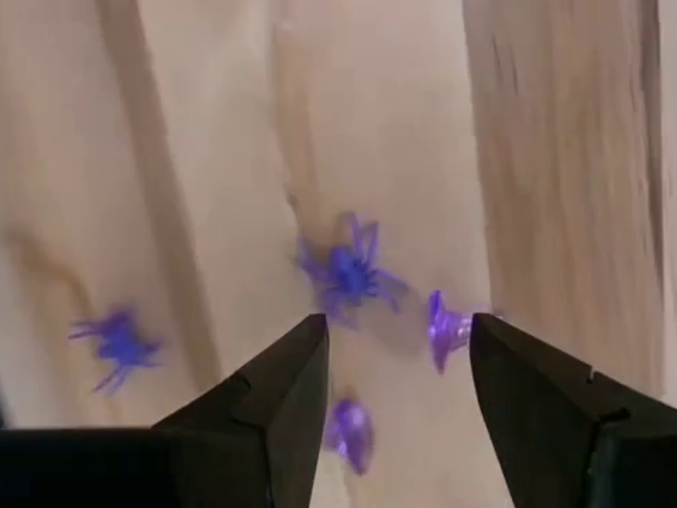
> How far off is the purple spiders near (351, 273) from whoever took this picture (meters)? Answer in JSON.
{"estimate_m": 0.133}
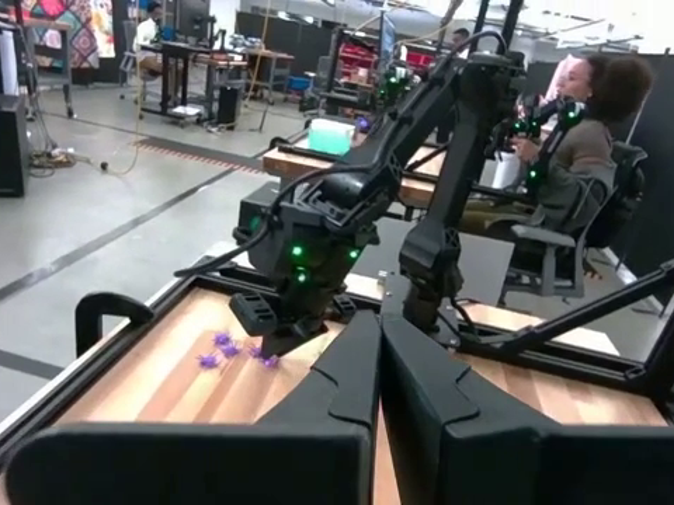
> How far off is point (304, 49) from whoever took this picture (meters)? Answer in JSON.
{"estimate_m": 5.403}
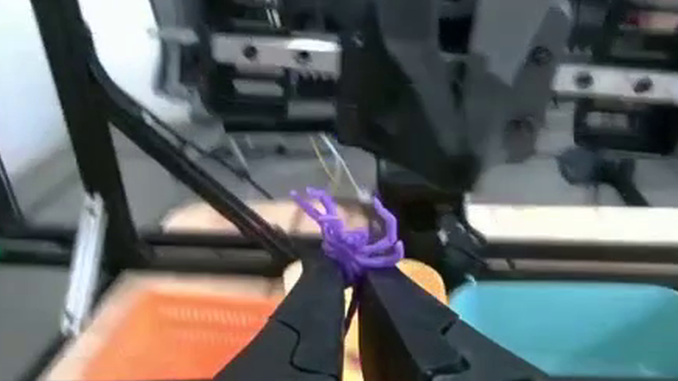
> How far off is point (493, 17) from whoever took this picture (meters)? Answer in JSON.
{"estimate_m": 0.162}
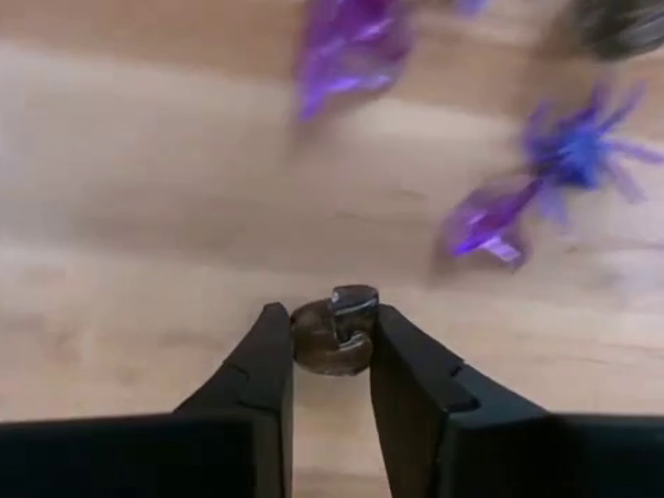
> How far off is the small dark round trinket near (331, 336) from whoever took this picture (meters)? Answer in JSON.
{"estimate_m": 0.103}
